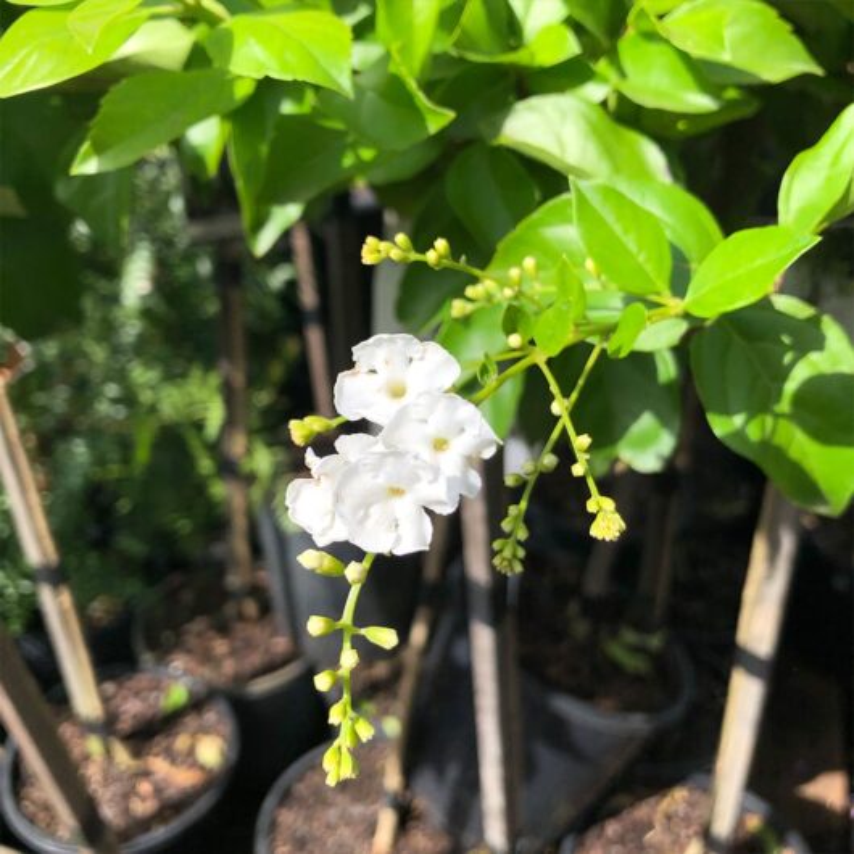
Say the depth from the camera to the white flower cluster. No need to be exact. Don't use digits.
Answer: Thirty-three centimetres.
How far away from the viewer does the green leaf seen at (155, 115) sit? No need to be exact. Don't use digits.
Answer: Thirty-seven centimetres.
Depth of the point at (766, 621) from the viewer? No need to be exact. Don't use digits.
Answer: Forty-eight centimetres.
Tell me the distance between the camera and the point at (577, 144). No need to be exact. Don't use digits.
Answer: Thirty-eight centimetres.
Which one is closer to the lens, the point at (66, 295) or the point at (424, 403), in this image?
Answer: The point at (424, 403).
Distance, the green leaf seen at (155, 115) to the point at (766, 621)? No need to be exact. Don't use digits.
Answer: Twenty-four centimetres.
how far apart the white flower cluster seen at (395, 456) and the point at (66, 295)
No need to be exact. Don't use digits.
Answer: Nineteen centimetres.
